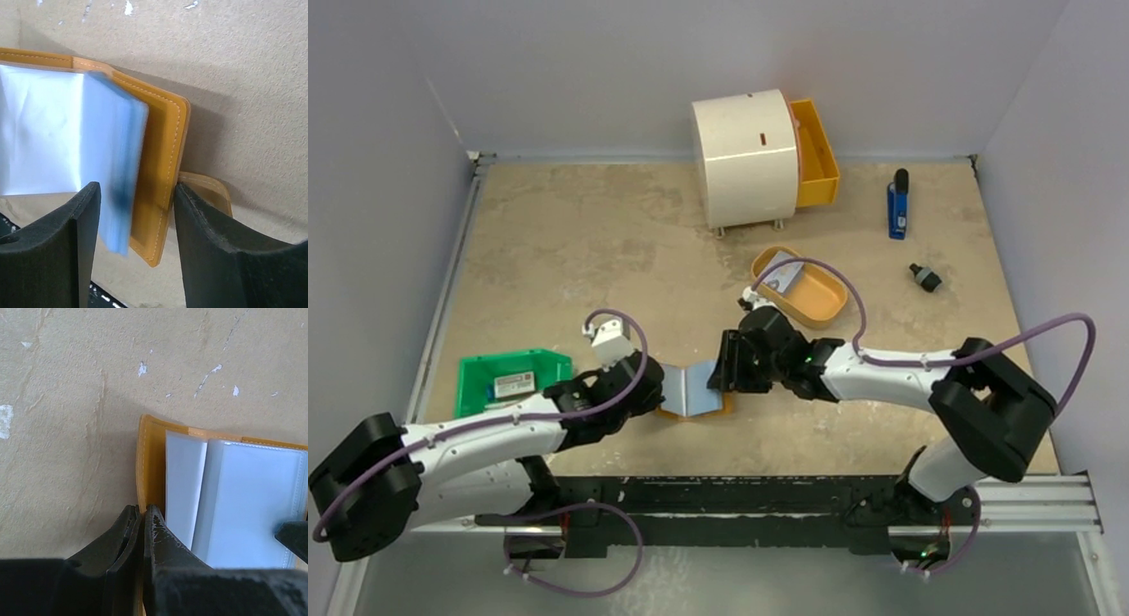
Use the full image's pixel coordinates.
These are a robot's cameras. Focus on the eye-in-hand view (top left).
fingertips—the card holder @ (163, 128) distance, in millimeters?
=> approx. 37 millimeters
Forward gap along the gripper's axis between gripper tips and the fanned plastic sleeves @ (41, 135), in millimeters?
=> approx. 40 millimeters
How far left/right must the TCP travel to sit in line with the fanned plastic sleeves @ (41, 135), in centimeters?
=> 6.0 centimeters left
